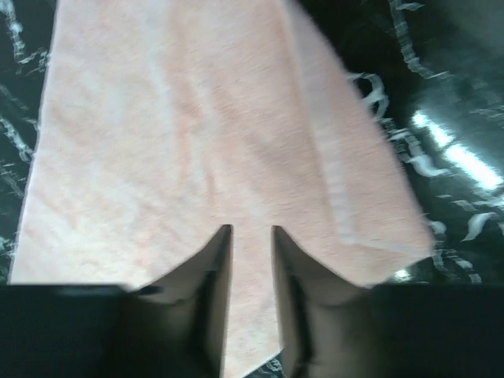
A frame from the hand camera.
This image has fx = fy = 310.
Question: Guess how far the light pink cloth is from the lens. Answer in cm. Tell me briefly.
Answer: Looks like 25.5 centimeters.

